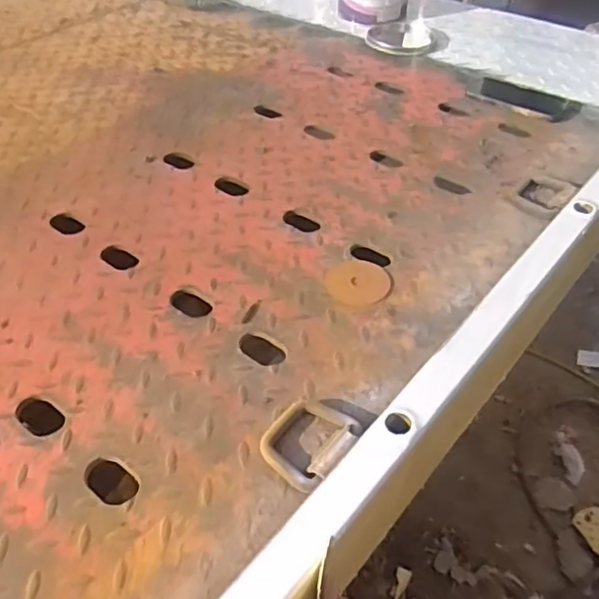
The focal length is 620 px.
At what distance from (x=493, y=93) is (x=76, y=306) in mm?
789

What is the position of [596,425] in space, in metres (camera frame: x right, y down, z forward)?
(0.786, 0.332, 1.636)

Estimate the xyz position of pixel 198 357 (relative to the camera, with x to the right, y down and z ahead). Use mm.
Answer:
(-106, 61, 652)

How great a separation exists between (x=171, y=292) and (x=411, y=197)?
350mm

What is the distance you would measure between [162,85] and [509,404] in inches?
50.06

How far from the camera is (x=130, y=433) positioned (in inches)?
22.85

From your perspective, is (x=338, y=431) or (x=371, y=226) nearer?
(x=338, y=431)

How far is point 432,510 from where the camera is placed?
1.592m

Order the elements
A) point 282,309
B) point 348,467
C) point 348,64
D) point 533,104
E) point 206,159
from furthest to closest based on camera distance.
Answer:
point 348,64, point 533,104, point 206,159, point 282,309, point 348,467

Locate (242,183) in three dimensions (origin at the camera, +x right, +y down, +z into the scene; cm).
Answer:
(-8.1, -16.5, 88.0)

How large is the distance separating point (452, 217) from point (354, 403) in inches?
13.22

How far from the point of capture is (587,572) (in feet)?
4.431

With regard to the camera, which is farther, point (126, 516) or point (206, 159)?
point (206, 159)

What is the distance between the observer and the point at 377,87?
1.099 m

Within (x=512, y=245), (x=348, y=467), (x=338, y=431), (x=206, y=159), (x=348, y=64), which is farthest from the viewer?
(x=348, y=64)

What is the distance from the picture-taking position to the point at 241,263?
0.753m

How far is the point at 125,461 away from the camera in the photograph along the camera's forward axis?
0.561 meters

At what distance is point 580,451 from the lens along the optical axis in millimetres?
1591

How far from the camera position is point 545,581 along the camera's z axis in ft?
4.484

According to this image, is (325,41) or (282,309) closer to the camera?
(282,309)

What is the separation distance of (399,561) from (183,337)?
107.0 centimetres

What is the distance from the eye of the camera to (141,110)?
103.9cm

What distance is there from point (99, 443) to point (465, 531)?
120.1 centimetres
